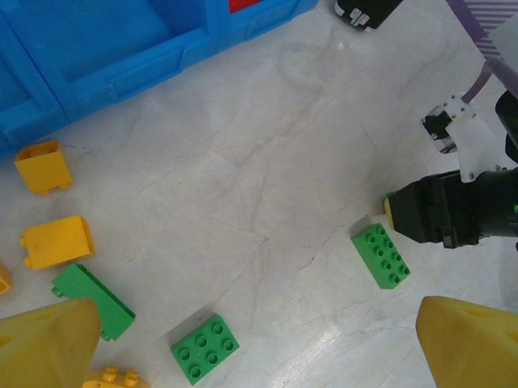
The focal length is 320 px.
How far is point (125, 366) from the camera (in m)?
0.256
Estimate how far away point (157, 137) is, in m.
0.310
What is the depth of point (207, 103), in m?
0.335
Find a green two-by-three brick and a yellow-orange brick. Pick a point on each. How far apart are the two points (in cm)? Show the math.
Green two-by-three brick: pixel (205, 349), depth: about 26.0 cm
Yellow-orange brick: pixel (44, 166), depth: about 25.0 cm
Offset across the image: about 19.6 cm
Depth offset = 26.0 - 25.0 = 1.0 cm
Total distance = sqrt(offset across the image^2 + depth offset^2) = sqrt(19.6^2 + 1.0^2) = 19.6 cm
